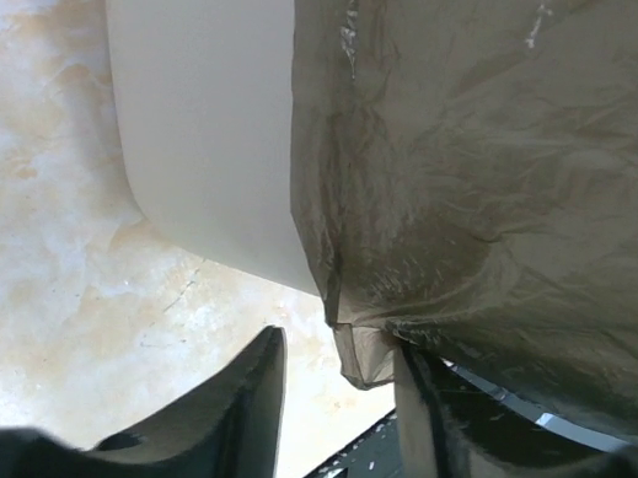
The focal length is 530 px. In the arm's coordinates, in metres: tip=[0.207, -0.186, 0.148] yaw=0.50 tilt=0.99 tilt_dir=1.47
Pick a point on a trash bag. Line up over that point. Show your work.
Trash bag: at (569, 194)
Spot straight below the gripper: (338, 334)
Offset right in the picture ≈ -0.013 m, after correcting for the viewing angle (in raw pixels, the point is right of the landing spot)
Offset up in the picture ≈ 0.037 m
Picture right, in the arm's axes = (cos(yaw), sin(yaw)) = (cos(0.50), sin(0.50)) = (0.878, 0.479)
Picture up, in the arm's axes = (-sin(yaw), cos(yaw)) = (-0.479, 0.878)
Move = offset right × picture right + offset up × picture up = -0.013 × (0.878, 0.479) + 0.037 × (-0.479, 0.878) = (-0.029, 0.026) m
Target = tip + move = (0.207, -0.186) + (-0.029, 0.026) = (0.178, -0.160) m
Length of the move = √((-0.029)² + 0.026²) = 0.039 m
Already lined up (within 0.02 m)? 0.039 ≥ 0.02, so no
